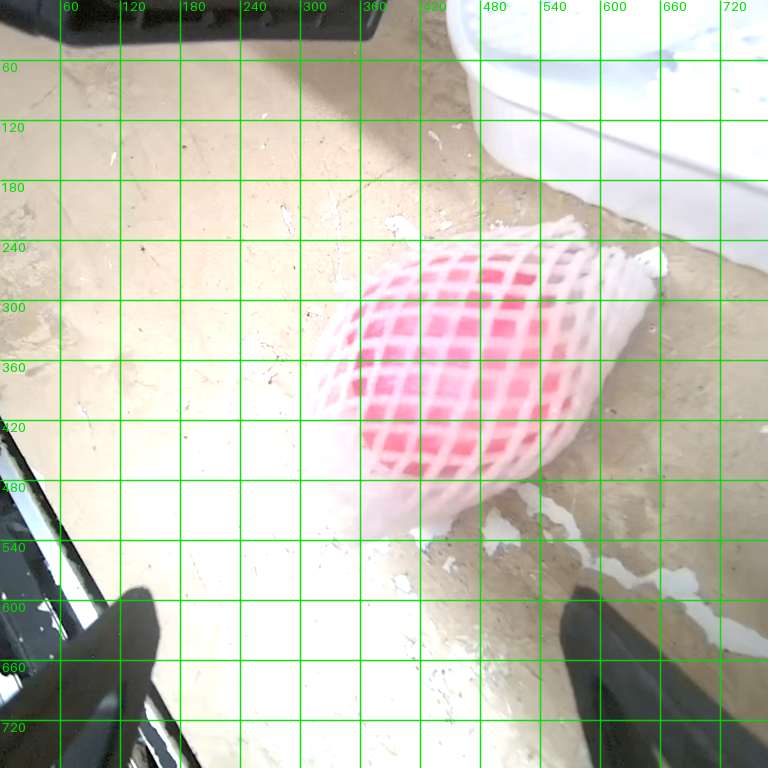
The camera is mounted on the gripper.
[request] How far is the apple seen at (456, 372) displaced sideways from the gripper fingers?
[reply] Right: 1.1 in
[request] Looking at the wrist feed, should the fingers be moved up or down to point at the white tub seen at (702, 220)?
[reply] Up
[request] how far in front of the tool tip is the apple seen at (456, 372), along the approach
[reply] 2.3 in
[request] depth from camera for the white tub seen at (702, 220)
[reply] 7.0 in
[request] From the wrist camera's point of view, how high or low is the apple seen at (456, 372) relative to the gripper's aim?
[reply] Up: 0.8 in
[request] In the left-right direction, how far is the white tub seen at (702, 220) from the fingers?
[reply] Right: 5.1 in
